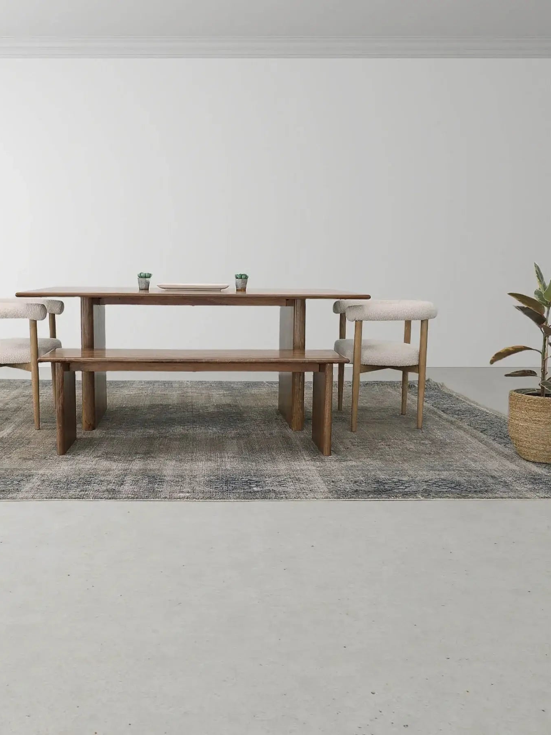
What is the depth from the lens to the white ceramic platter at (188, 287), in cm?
399.8
